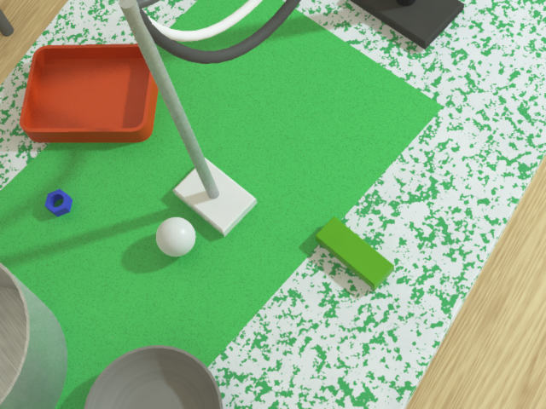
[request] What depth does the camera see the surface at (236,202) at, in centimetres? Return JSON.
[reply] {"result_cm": 96.8}
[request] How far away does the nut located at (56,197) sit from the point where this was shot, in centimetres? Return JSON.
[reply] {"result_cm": 100.8}
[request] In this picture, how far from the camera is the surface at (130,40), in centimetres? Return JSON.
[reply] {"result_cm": 109.5}
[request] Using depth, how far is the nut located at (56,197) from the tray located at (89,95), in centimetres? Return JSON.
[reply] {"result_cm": 13.9}
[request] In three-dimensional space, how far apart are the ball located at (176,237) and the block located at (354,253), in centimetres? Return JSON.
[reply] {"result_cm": 18.9}
